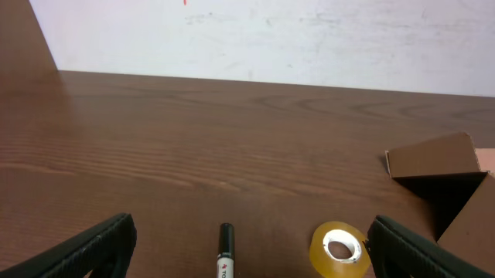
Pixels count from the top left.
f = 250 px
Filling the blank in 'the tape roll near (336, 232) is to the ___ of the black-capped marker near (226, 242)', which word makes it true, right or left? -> right
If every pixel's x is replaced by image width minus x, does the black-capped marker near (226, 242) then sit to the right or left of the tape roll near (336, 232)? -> right
